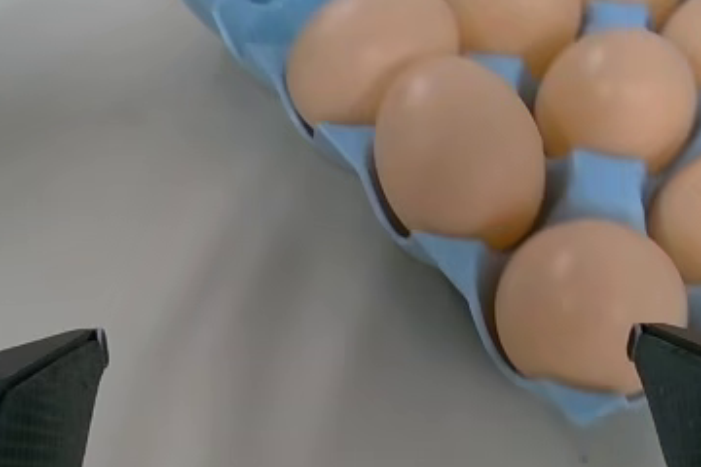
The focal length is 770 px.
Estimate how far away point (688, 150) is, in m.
0.20
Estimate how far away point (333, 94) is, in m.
0.21
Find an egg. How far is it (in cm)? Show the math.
Position in the image: (585, 281)
Edge pixels: (497, 285), (684, 321)
Size in the image = sqrt((684 - 497)^2 + (321 - 285)^2) = 190 px
Actual size ≈ 3.9 cm
Distance = focal length * actual size / size in the image = 770 * 3.9 / 190 = 15.8 cm
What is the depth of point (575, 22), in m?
0.22
